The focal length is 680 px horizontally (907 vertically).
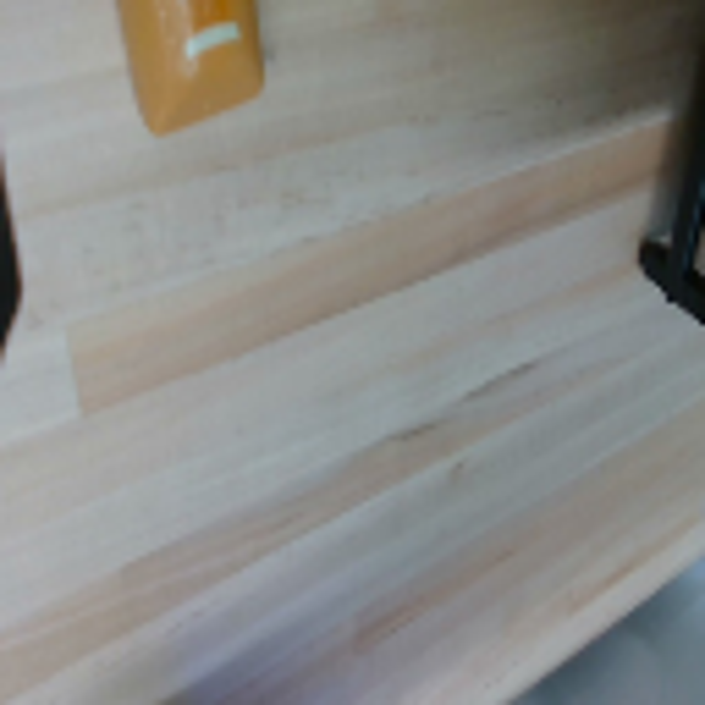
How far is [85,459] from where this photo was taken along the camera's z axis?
30.2 centimetres

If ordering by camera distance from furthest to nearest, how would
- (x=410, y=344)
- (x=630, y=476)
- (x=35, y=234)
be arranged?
(x=630, y=476), (x=410, y=344), (x=35, y=234)

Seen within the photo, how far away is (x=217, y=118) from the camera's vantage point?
27.9cm

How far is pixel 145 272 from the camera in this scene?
286 millimetres

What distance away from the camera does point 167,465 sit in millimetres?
326

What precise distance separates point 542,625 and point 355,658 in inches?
8.13

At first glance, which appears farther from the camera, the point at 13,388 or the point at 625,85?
the point at 625,85

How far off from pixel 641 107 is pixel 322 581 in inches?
11.45

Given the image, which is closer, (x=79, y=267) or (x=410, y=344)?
(x=79, y=267)

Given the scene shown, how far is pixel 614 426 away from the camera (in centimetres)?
53.3

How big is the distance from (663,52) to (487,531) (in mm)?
261

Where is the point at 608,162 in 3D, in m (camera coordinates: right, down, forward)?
(0.156, -0.086, 0.419)

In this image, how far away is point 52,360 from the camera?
0.913ft

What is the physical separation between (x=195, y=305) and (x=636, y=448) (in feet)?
1.34

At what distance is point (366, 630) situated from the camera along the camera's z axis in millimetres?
458

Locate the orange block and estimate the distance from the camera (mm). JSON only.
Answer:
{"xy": [190, 57], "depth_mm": 238}

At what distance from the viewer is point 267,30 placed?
10.89 inches

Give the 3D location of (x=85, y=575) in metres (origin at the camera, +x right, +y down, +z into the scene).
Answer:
(-0.126, 0.080, 0.324)
